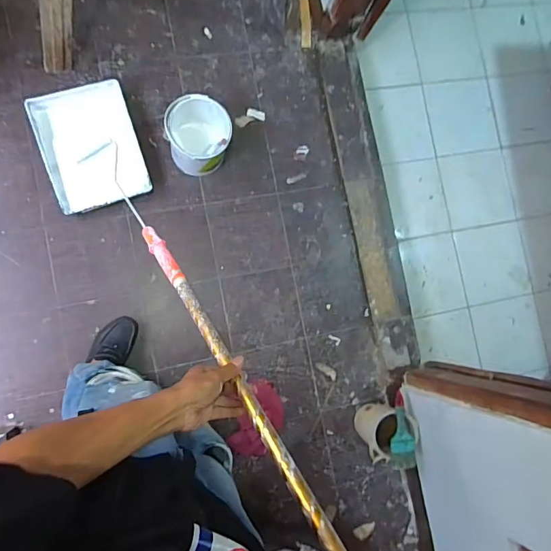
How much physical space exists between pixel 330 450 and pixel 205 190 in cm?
95.9

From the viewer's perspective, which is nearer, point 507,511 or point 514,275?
point 507,511

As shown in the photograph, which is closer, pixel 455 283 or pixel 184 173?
pixel 184 173

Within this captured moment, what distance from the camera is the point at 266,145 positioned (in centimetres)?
152.6

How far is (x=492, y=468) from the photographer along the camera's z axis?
3.456 feet

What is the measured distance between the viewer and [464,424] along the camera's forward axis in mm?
1129

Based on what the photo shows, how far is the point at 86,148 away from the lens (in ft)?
4.364

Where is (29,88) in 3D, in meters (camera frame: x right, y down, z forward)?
(-0.775, -0.588, 1.369)

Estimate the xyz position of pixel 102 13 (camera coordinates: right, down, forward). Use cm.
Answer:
(-56.6, -85.3, 143.3)

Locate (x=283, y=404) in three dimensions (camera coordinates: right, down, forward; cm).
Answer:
(2.5, 42.8, 144.5)

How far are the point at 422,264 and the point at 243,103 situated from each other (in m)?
0.906

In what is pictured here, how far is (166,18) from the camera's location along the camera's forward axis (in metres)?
1.482

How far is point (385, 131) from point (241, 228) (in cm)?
76.1

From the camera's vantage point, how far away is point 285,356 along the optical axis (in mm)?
1463

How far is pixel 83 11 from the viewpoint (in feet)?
4.678

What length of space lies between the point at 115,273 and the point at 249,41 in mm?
921

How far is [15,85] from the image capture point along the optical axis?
1.362 meters

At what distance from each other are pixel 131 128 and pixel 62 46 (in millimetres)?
290

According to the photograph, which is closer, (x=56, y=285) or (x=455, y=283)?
(x=56, y=285)

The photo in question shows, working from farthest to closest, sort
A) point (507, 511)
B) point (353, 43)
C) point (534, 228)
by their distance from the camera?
point (534, 228)
point (353, 43)
point (507, 511)

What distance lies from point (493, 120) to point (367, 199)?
0.759m

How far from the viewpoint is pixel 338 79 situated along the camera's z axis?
62.81 inches

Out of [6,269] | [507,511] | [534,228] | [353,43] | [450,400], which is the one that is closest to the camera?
[507,511]
